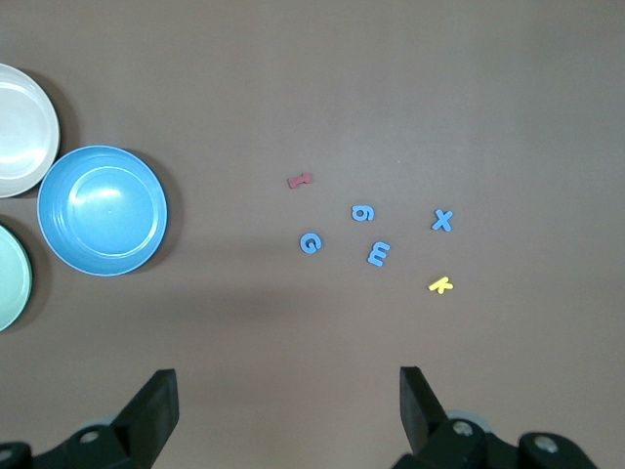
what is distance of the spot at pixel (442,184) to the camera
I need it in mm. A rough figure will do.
Maybe 584 mm.
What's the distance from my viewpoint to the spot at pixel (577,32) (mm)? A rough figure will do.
About 560 mm.
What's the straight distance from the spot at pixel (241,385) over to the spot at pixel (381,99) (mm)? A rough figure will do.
That's roughly 505 mm.
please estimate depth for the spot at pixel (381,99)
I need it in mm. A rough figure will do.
573 mm or so.
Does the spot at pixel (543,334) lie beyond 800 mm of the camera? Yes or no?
No
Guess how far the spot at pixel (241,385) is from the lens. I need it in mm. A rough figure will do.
616 mm from the camera.
